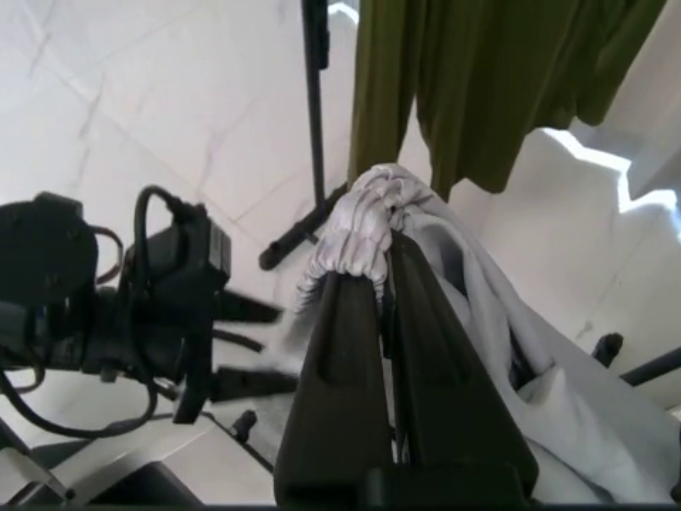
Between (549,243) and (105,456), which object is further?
(549,243)

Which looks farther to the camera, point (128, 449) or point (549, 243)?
point (549, 243)

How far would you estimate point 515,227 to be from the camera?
46.13 inches

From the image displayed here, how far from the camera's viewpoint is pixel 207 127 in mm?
1339

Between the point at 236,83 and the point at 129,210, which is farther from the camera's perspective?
the point at 236,83

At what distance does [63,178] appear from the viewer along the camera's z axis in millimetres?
1250

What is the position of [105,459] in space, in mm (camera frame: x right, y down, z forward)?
(-354, 307, 679)

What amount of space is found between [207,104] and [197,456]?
105.4cm

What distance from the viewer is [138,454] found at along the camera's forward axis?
27.00 inches

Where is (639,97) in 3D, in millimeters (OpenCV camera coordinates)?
(758, -402, 1150)

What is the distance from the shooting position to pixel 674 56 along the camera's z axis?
3.416 ft

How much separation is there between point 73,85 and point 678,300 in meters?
1.808

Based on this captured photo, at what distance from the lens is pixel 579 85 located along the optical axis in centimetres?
59.5

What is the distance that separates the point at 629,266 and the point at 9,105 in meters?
1.824

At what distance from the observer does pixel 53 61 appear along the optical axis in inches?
58.16

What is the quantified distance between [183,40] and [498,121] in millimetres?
1313

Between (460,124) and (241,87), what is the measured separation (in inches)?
40.72

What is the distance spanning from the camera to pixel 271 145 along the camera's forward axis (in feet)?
4.276

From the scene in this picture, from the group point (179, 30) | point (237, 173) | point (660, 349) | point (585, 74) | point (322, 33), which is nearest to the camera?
point (585, 74)

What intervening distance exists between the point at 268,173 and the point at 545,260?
75.1cm

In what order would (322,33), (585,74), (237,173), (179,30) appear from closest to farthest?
(585,74) → (322,33) → (237,173) → (179,30)

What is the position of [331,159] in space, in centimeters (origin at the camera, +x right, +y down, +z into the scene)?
(-2.6, -27.0, 128.4)

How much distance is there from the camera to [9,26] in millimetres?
1563
